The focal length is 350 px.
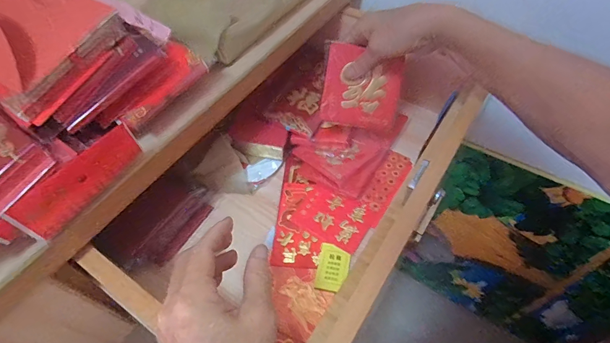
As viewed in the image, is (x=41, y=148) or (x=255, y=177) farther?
(x=255, y=177)

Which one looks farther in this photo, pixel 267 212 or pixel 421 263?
pixel 421 263

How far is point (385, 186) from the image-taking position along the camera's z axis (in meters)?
0.461

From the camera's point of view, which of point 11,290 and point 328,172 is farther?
point 328,172

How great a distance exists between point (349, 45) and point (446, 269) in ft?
2.394

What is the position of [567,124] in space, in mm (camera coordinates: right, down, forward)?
(227, -41, 295)

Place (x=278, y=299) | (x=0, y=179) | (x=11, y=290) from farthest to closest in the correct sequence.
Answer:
(x=278, y=299)
(x=11, y=290)
(x=0, y=179)

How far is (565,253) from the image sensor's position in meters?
0.631

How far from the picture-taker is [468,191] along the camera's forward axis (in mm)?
669

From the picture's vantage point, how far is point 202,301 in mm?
219

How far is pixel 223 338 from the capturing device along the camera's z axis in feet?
0.695

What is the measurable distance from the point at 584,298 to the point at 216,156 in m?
0.748

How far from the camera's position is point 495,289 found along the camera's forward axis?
84.0 centimetres

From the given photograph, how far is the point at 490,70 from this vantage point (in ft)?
1.071

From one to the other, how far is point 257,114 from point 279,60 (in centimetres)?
9.5

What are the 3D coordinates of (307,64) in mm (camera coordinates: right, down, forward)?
(3, -164, 538)

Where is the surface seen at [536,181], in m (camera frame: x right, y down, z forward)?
(0.385, 0.017, 0.571)

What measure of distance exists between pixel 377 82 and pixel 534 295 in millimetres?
668

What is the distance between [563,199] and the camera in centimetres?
56.0

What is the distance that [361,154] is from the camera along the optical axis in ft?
1.584

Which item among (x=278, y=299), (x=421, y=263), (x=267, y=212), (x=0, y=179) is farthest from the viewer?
(x=421, y=263)

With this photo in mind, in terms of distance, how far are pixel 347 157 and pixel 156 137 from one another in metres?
0.243

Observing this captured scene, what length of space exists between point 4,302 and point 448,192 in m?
0.672
